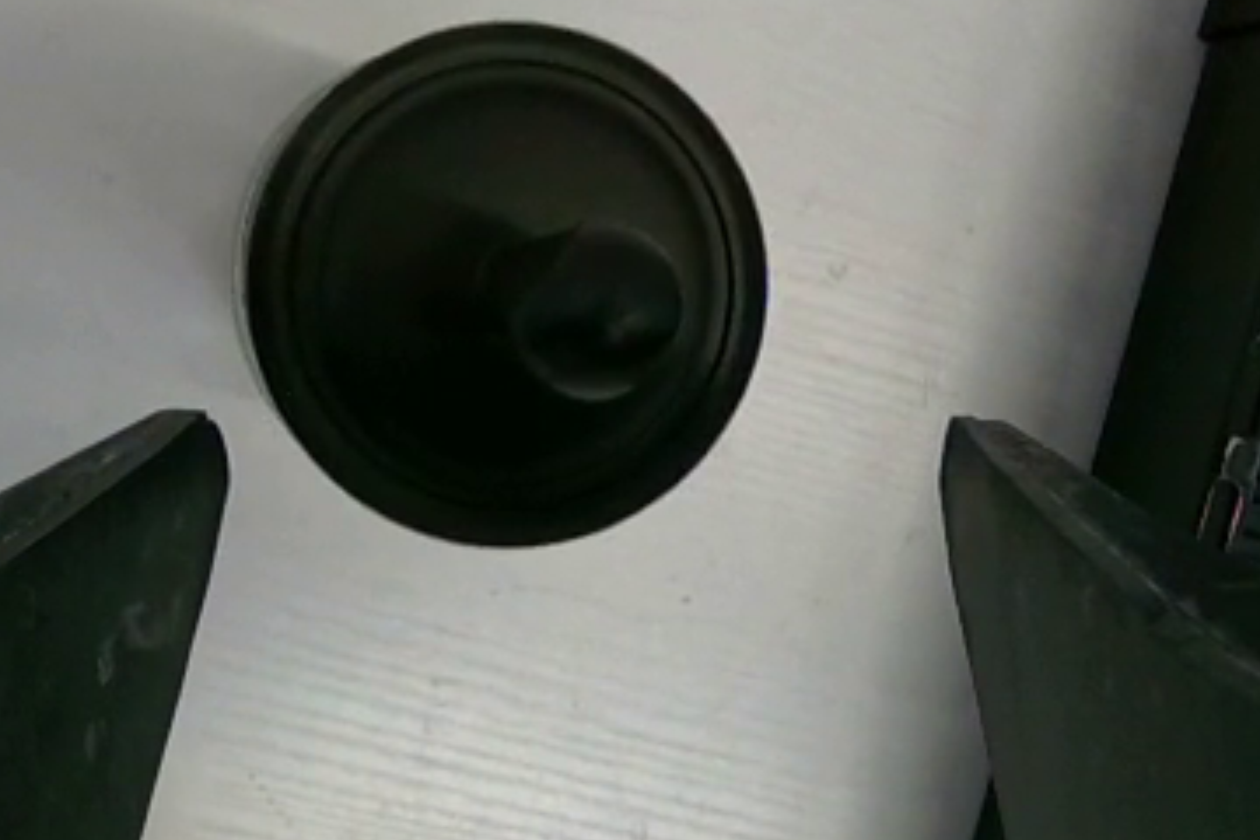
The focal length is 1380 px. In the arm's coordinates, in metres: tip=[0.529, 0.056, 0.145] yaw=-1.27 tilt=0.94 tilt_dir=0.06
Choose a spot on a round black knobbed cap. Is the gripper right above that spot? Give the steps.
Round black knobbed cap: pixel (505, 260)
Where the gripper would land: (559, 442)
Error right in the picture ≈ -0.010 m
Error up in the picture ≈ 0.020 m
Picture right, in the arm's axes = (cos(yaw), sin(yaw)) = (cos(-1.27), sin(-1.27)) = (0.296, -0.955)
Picture up, in the arm's axes = (-sin(yaw), cos(yaw)) = (0.955, 0.296)
Move = error right * picture right + error up * picture up = -0.010 * (0.296, -0.955) + 0.020 * (0.955, 0.296) = (0.016, 0.015) m
Goal = tip + move = (0.529, 0.056) + (0.016, 0.015) = (0.545, 0.071) m
Distance to move = sqrt(0.016^2 + 0.015^2) = 0.022 m
Lined up (within 0.02 m)? 0.022 >= 0.02, so no
